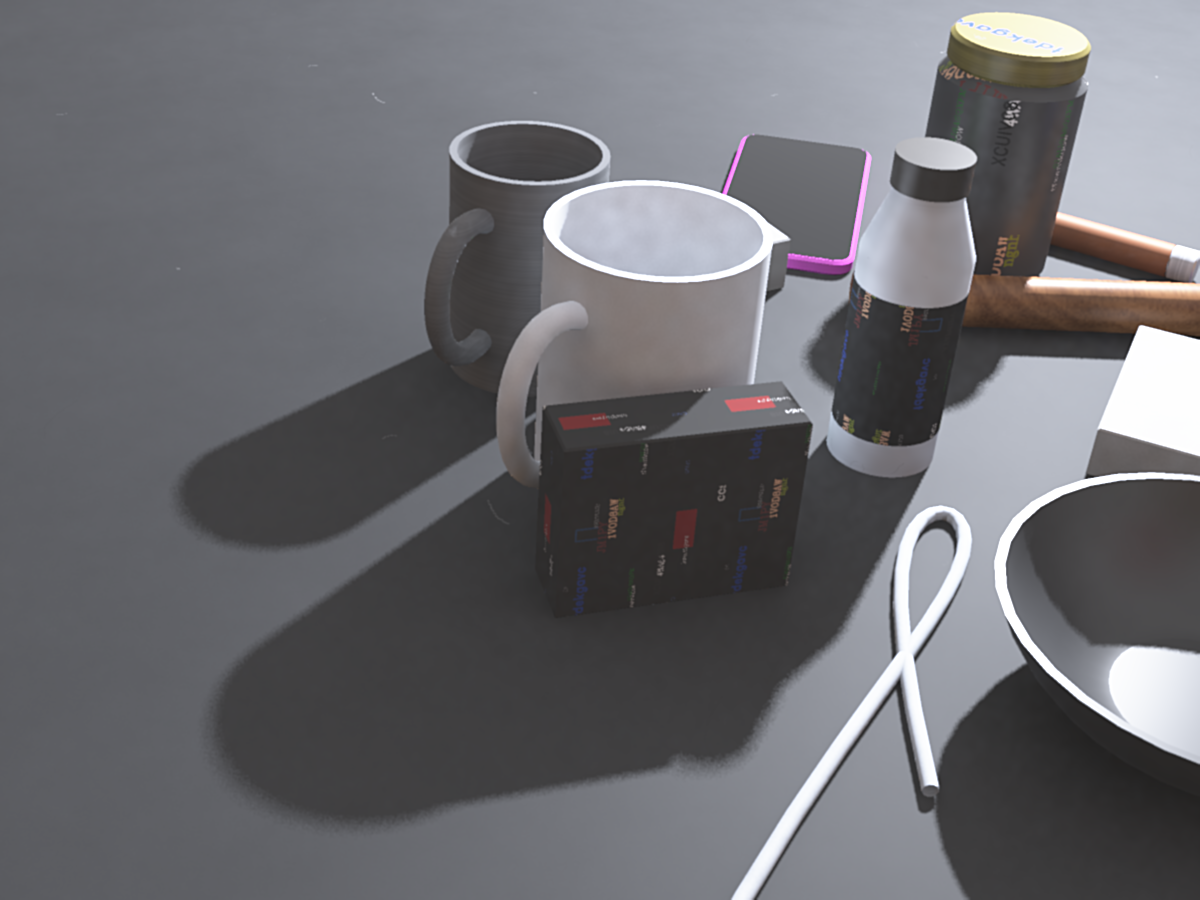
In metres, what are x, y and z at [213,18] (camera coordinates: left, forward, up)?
(0.259, 1.040, 0.289)

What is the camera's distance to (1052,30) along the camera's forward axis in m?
0.737

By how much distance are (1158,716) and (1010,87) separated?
1.063ft

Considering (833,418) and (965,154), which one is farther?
(833,418)

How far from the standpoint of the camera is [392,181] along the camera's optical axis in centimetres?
83.9

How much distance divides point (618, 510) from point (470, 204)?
167 mm

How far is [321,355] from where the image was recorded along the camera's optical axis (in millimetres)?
683

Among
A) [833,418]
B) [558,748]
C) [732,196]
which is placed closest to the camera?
[558,748]

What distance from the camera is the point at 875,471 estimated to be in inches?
24.73

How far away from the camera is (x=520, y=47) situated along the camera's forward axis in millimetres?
1028

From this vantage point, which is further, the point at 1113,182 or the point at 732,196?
the point at 1113,182

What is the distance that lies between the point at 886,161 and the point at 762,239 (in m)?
0.367

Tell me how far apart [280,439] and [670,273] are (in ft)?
0.558

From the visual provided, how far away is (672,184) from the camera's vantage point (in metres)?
0.593

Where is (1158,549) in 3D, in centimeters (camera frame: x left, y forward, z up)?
(-20.2, 56.3, -3.6)

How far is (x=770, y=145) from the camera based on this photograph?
2.924ft

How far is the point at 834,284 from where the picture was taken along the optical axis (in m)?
0.769
